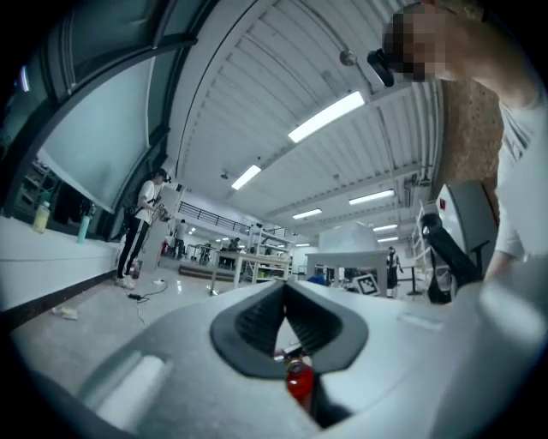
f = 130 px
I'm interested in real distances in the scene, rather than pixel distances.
point-to-point distance the spot at (375, 152)–the spot at (361, 205):
7ft
shallower of the spot at (375, 152) and the spot at (176, 172):
the spot at (375, 152)
distance camera to the spot at (269, 164):
9ft
far object the spot at (361, 205) vs the spot at (345, 247):
the spot at (361, 205)
sensor-to-spot at (196, 142) distance:
8ft
the spot at (324, 179) range from camera:
10ft
